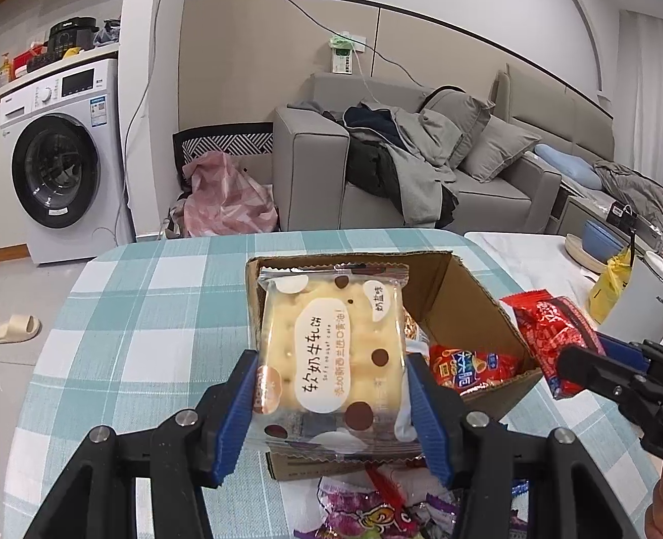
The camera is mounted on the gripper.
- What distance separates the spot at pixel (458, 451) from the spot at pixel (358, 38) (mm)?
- ~1808 mm
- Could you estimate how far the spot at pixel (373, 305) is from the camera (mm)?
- ~128 mm
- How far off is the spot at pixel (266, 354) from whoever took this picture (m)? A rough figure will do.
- ~0.11 m
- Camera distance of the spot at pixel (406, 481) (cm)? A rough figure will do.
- ~17 cm
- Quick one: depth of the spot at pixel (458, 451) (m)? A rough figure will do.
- ~0.07 m
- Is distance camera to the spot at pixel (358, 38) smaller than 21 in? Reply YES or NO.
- NO
